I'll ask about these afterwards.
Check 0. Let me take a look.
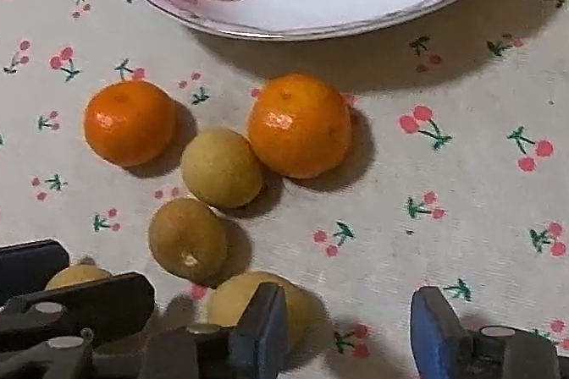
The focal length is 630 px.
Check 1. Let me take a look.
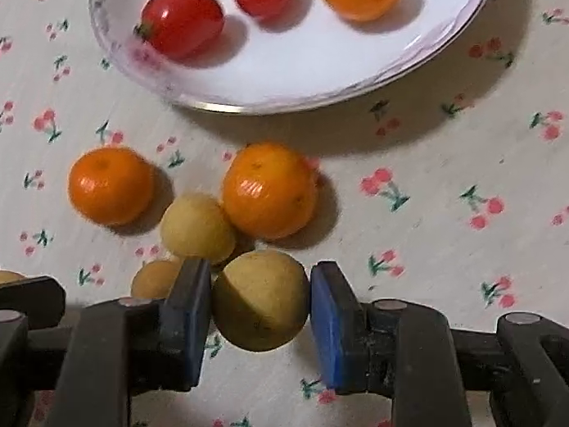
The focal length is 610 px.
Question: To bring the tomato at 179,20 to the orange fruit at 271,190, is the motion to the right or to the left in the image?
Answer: Right.

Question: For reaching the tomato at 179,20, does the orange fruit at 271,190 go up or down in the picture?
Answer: Up.

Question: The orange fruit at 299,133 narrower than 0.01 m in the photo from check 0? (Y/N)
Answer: N.

